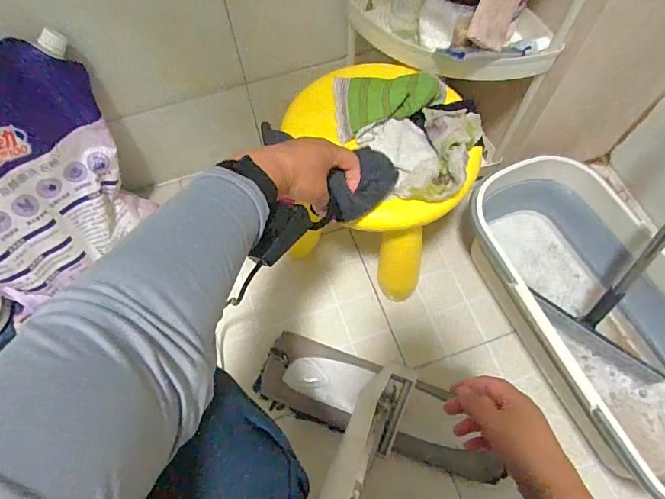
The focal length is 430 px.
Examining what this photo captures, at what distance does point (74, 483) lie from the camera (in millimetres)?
161

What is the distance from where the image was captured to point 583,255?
0.780 m

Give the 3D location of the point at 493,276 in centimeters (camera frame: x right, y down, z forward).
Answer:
(30.3, 5.1, 80.5)

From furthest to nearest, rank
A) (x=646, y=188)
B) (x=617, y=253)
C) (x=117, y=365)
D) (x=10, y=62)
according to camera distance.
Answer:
(x=646, y=188)
(x=617, y=253)
(x=10, y=62)
(x=117, y=365)

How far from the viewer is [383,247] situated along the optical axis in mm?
678

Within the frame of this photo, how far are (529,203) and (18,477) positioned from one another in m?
0.862

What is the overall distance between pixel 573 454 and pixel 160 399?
2.335 ft

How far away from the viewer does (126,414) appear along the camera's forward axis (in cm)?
19.6

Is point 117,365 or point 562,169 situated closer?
point 117,365

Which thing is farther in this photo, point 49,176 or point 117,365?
point 49,176

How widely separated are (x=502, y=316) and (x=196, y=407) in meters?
0.651

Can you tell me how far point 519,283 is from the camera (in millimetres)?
625

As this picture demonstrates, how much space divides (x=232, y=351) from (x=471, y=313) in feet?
1.440

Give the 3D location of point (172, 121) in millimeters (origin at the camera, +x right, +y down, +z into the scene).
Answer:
(-287, -229, 766)

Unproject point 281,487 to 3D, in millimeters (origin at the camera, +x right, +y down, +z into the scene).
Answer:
(-36, 168, 302)

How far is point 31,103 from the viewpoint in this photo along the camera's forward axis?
0.596 m

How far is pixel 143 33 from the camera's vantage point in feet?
2.186

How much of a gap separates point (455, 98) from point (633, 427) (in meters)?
0.586

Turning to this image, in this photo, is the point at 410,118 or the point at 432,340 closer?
the point at 410,118

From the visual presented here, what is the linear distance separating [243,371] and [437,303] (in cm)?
37.3

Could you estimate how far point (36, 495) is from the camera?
149 millimetres

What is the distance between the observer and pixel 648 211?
831mm

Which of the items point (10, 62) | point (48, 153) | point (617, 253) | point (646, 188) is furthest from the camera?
point (646, 188)
